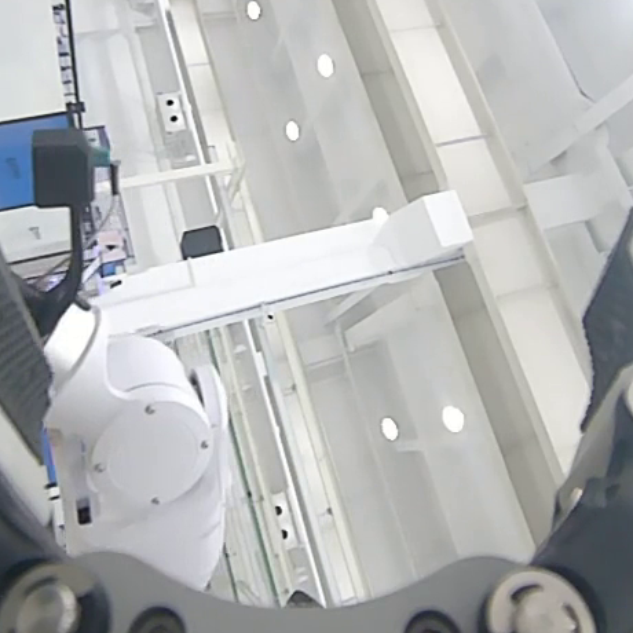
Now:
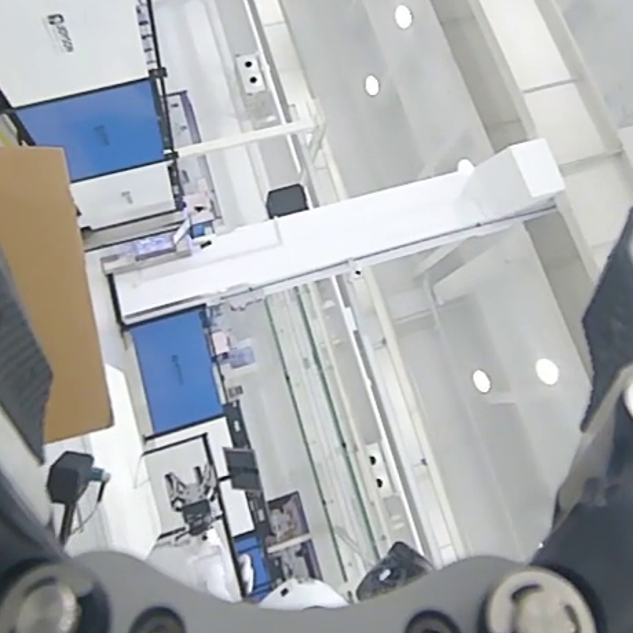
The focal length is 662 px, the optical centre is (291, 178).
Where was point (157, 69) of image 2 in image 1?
[75, 103]
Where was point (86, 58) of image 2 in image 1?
[0, 88]
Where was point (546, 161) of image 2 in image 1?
[457, 212]
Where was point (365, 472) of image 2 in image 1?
[270, 523]
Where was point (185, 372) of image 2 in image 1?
hidden
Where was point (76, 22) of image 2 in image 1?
out of view
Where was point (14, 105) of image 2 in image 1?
out of view
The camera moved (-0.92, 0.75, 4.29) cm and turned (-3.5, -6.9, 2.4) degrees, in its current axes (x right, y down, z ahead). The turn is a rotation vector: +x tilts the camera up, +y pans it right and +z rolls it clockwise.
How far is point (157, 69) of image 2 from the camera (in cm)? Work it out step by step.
Match in image 1: (75, 103)
Lens distortion: small
Without the rotation = (75, 103) rotated by (3.5, 6.9, -2.4) degrees = (155, 72)
Disparity in y = 72 − 69 = 3 px, too small to triangulate
Depth ≈ 428.7 cm
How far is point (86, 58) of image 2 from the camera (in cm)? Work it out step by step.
Match in image 1: (0, 88)
Lens distortion: small
Without the rotation = (0, 88) rotated by (3.5, 6.9, -2.4) degrees = (84, 62)
Disparity in y = 62 − 58 = 4 px, too small to triangulate
Depth ≈ 401.0 cm
